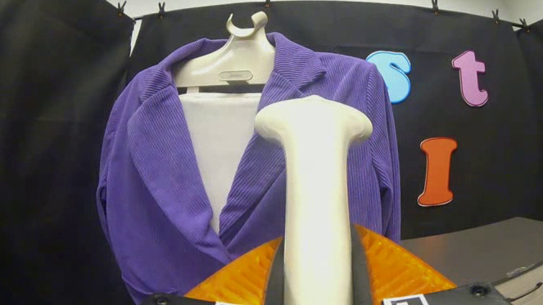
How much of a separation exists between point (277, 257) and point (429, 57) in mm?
1172

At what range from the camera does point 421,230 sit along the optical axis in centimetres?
91.9

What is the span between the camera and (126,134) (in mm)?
367

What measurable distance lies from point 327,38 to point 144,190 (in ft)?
3.247

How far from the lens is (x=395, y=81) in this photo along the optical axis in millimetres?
945

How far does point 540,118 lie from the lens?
2.572ft

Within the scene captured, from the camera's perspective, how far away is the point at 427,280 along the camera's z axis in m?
0.078

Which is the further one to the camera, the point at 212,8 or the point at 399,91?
the point at 212,8

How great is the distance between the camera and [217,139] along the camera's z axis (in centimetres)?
34.7

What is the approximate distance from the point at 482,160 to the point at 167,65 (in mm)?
1173

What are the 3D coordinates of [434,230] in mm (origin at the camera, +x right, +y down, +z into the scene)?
(642, 389, 909)

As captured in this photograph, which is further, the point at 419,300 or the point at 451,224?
the point at 451,224

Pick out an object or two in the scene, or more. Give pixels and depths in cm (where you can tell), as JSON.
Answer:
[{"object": "dark cabinet", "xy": [510, 258], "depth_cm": 34.9}, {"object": "white panel", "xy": [219, 149], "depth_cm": 34.4}, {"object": "pale hanger", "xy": [233, 58]}, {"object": "purple corduroy jacket", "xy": [158, 181], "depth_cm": 32.3}, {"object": "garment steamer", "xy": [314, 213], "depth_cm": 12.5}]

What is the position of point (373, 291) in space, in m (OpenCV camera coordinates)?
(0.034, 0.060, 0.080)

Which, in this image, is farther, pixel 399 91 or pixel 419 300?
pixel 399 91

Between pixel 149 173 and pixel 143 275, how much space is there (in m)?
0.182

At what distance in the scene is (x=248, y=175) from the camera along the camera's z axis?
0.320 m

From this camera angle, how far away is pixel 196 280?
1.025ft
